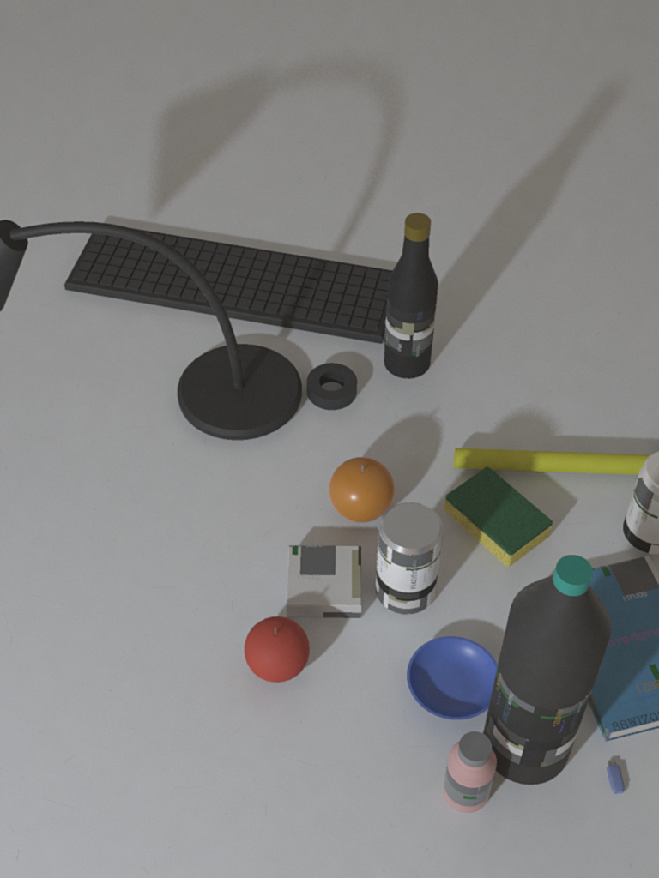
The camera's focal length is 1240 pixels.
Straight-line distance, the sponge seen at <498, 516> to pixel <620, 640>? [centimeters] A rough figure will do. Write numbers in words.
Nineteen centimetres
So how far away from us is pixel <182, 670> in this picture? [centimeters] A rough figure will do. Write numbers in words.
One hundred thirty centimetres
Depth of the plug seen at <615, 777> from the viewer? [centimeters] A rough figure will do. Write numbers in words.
One hundred twenty-two centimetres
